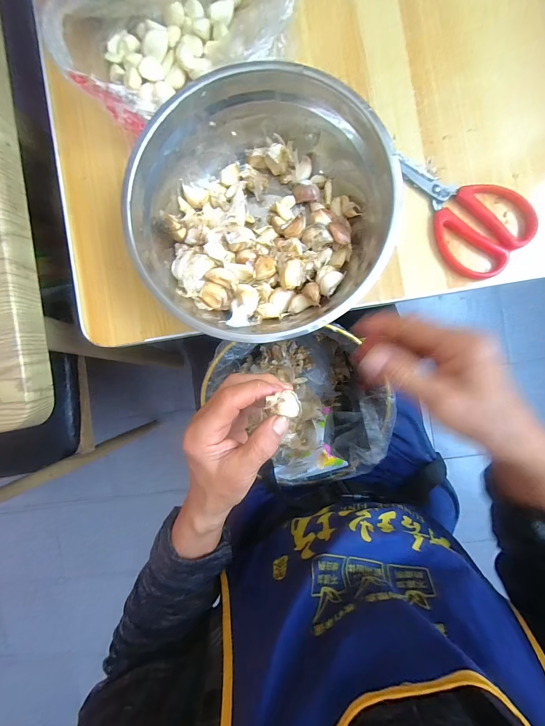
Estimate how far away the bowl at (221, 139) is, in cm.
30.1
